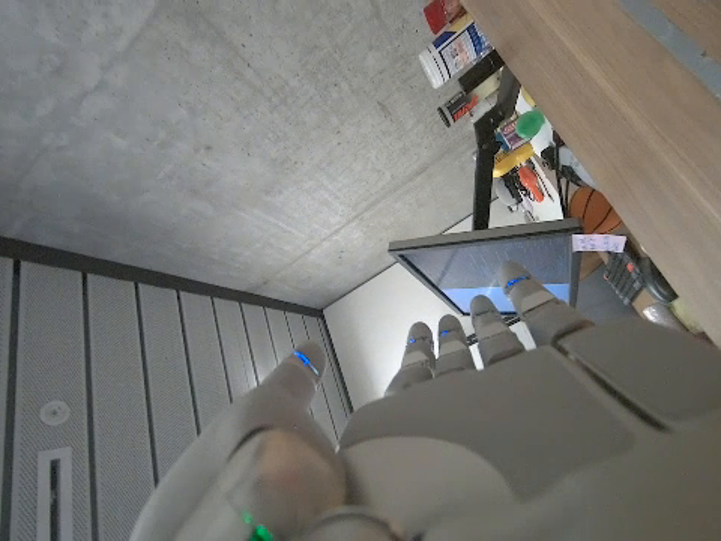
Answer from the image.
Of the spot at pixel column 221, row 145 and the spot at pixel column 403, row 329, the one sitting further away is the spot at pixel column 403, row 329.
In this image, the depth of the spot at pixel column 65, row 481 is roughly 1.06 m.
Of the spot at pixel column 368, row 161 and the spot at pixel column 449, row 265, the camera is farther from the spot at pixel column 368, row 161.
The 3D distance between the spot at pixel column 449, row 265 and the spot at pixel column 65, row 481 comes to 1.34 m.
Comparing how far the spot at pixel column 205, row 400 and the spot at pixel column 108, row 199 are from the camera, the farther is the spot at pixel column 205, row 400.
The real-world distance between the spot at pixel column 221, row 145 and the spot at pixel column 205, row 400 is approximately 1.08 m.
